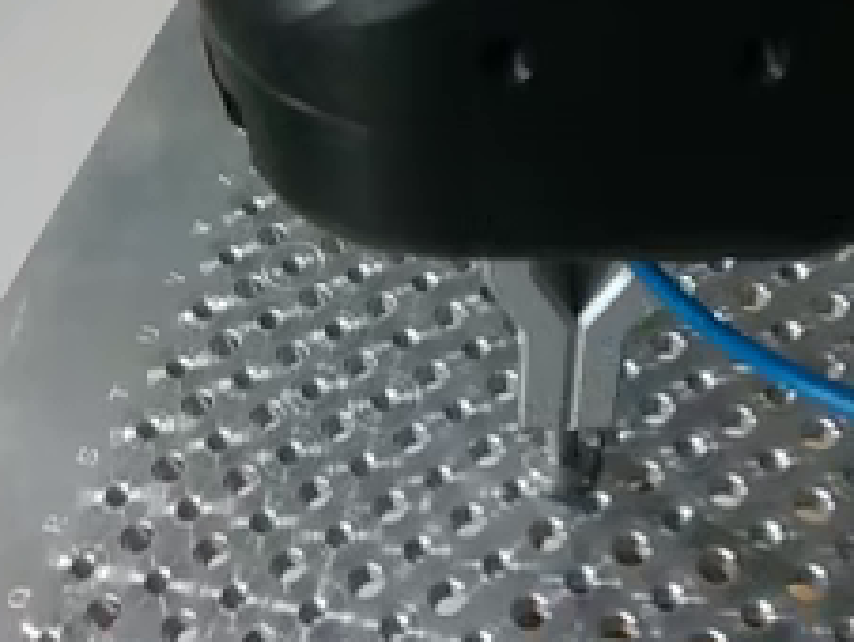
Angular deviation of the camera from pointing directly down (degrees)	37
